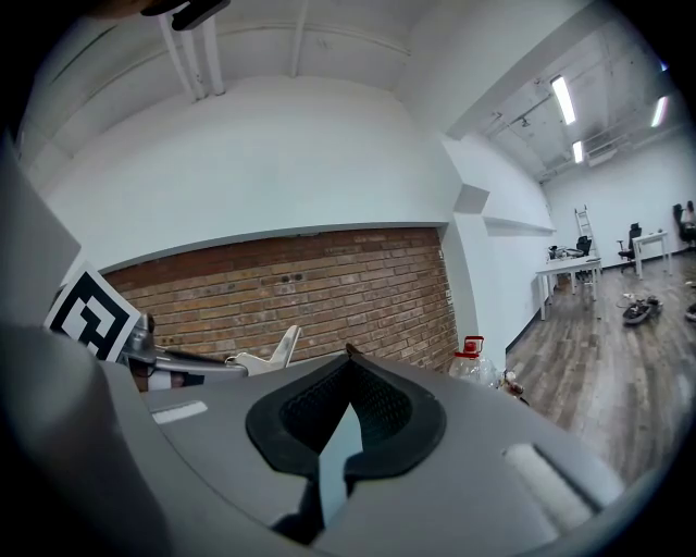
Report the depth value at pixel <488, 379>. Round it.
0.60 metres
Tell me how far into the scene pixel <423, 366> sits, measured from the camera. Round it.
0.99 metres
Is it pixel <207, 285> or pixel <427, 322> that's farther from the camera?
pixel <427, 322>
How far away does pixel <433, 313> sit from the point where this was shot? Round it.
1.06 metres
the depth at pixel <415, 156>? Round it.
1.06 metres
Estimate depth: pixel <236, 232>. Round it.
0.66 metres
